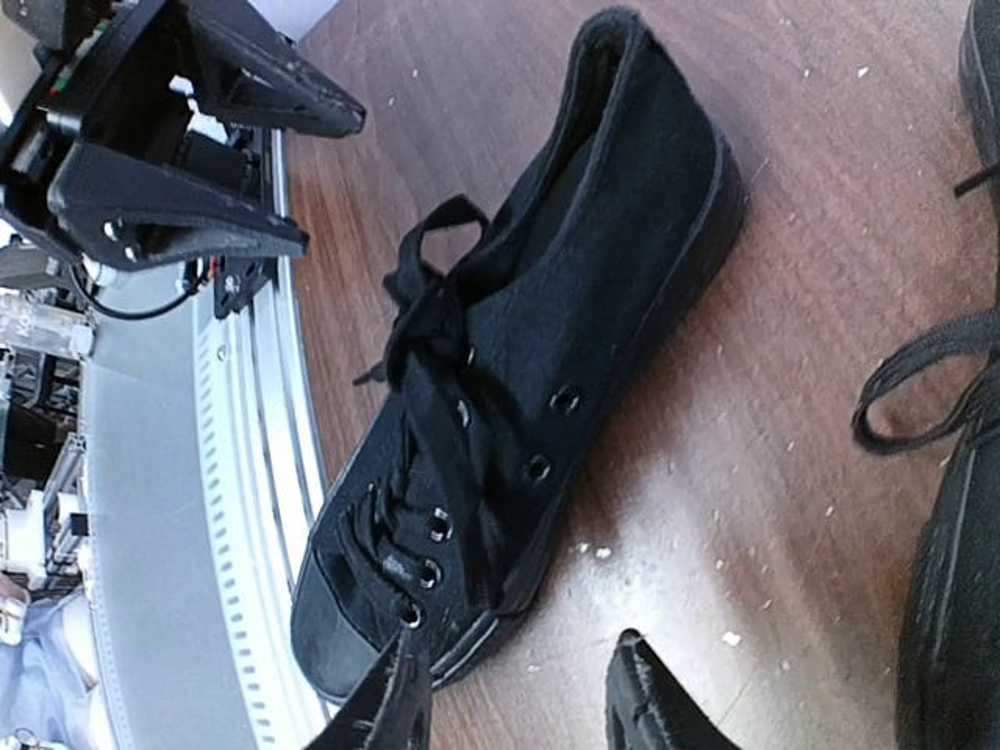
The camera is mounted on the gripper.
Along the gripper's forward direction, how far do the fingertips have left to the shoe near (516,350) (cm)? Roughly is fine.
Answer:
6
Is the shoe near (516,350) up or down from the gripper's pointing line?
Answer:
up
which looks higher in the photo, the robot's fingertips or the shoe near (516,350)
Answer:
the shoe near (516,350)
